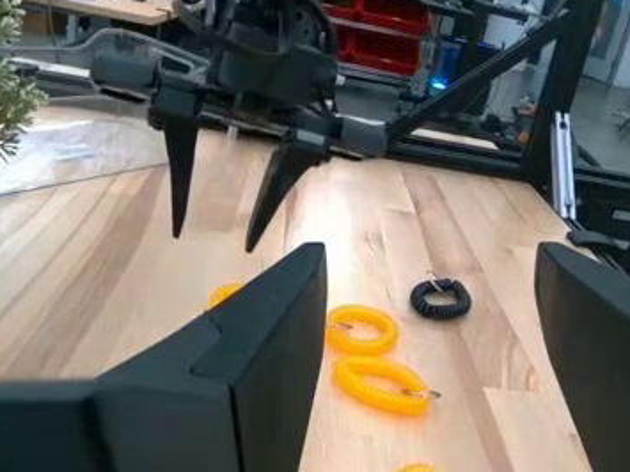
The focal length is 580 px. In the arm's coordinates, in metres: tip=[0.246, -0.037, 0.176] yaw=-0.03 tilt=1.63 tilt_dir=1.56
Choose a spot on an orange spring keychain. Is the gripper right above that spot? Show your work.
Orange spring keychain: pixel (348, 314)
Going straight down, the gripper lands: below the picture
Gap right in the picture: about 0.003 m
Gap up in the picture: about 0.274 m
Picture right, in the arm's axes = (cos(yaw), sin(yaw)) = (cos(-0.03), sin(-0.03)) = (1.000, -0.030)
Picture up, in the arm's axes = (-sin(yaw), cos(yaw)) = (0.030, 1.000)
Move = gap right * picture right + gap up * picture up = 0.003 * (1.000, -0.030) + 0.274 * (0.030, 1.000) = (0.011, 0.274) m
Target = tip + move = (0.246, -0.037) + (0.011, 0.274) = (0.257, 0.237) m
Distance to move = sqrt(0.011^2 + 0.274^2) = 0.274 m
Lined up (within 0.02 m)? 0.274 >= 0.02, so no
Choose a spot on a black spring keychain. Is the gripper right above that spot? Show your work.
Black spring keychain: pixel (439, 284)
Going straight down, the gripper lands: below the picture
Gap right in the picture: about 0.074 m
Gap up in the picture: about 0.334 m
Picture right, in the arm's axes = (cos(yaw), sin(yaw)) = (cos(-0.03), sin(-0.03)) = (1.000, -0.030)
Picture up, in the arm's axes = (-sin(yaw), cos(yaw)) = (0.030, 1.000)
Move = gap right * picture right + gap up * picture up = 0.074 * (1.000, -0.030) + 0.334 * (0.030, 1.000) = (0.084, 0.332) m
Target = tip + move = (0.246, -0.037) + (0.084, 0.332) = (0.330, 0.295) m
Distance to move = sqrt(0.084^2 + 0.332^2) = 0.342 m
Lined up (within 0.02 m)? 0.342 >= 0.02, so no
